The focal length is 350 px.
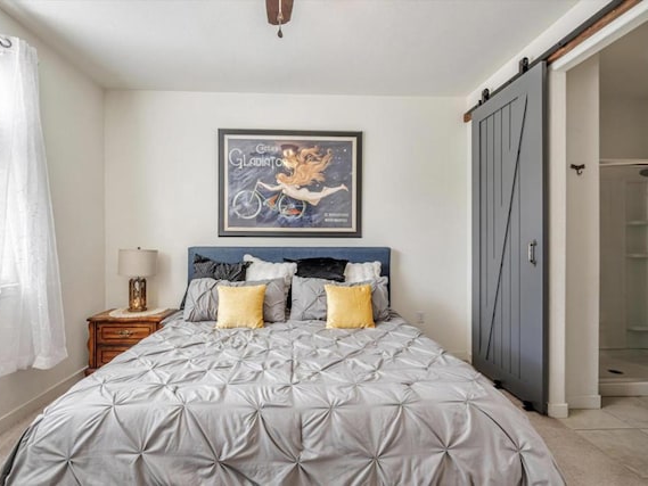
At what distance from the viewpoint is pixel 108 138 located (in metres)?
3.36

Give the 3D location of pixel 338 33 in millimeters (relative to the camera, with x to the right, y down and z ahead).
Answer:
(99, -1462, 2482)

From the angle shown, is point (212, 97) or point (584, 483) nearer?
point (584, 483)

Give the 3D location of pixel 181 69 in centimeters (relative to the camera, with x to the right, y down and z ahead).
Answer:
(-122, -147, 297)

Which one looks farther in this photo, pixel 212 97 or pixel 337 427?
pixel 212 97

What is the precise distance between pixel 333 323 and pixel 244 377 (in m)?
1.05

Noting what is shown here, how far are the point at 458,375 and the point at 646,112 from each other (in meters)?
4.02

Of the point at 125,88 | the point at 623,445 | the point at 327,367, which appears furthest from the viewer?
the point at 125,88

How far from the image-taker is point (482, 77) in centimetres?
325

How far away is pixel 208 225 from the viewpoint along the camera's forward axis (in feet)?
11.3

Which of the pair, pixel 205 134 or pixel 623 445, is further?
pixel 205 134

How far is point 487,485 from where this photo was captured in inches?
53.2

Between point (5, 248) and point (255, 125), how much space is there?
2.23m

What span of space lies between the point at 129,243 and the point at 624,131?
5232 mm

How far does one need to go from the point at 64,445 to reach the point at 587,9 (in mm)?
3501

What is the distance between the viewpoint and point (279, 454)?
1357 millimetres

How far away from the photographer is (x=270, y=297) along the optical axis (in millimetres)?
2802

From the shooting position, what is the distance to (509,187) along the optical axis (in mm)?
2875

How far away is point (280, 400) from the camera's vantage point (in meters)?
1.47

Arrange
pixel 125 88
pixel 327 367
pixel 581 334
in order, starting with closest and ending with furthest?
pixel 327 367, pixel 581 334, pixel 125 88

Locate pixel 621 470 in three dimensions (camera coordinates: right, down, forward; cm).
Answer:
(159, 122, 197)

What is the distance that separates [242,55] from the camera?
2747mm

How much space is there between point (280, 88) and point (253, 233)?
1.41 metres
